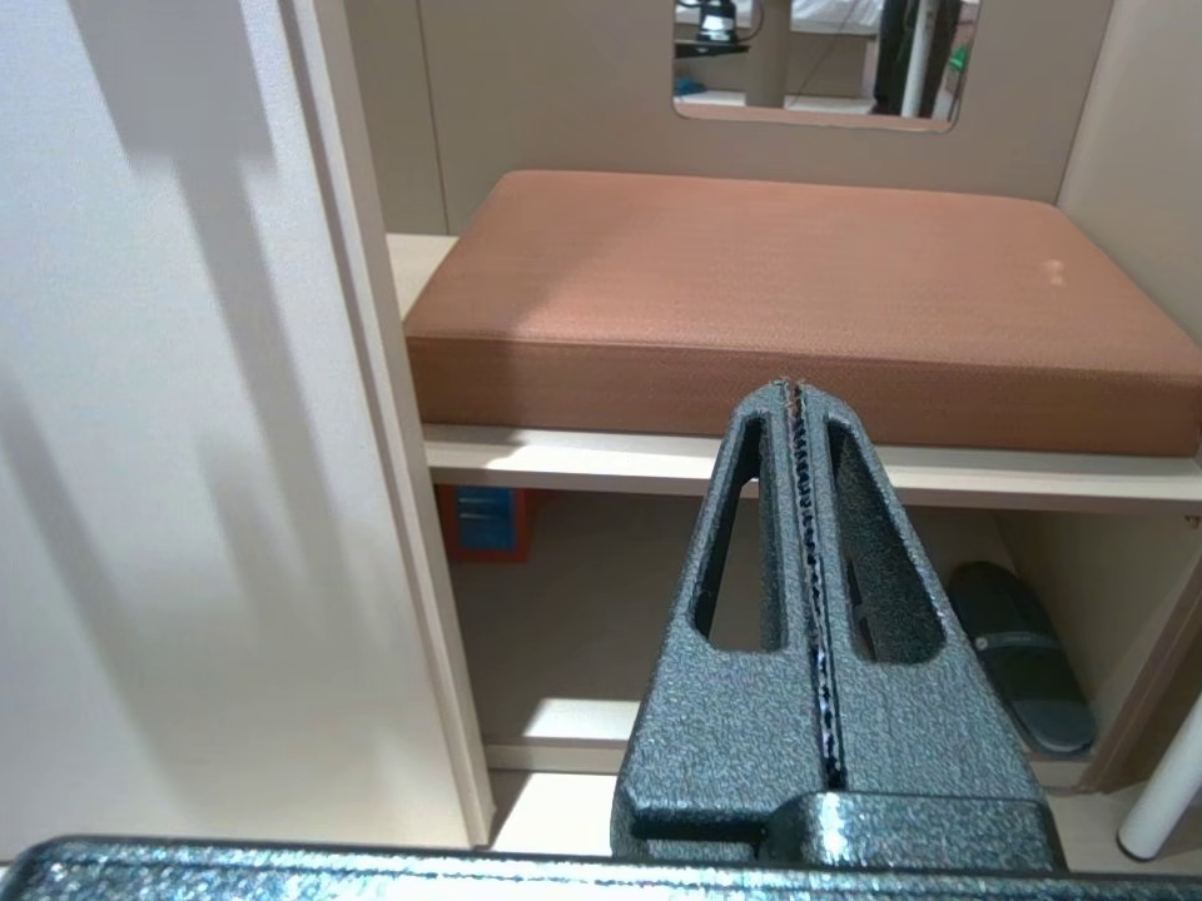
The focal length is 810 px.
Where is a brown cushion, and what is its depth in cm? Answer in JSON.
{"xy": [639, 292], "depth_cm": 71.4}
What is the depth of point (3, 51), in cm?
39.0
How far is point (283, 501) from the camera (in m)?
0.550
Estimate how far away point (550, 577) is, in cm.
105.1
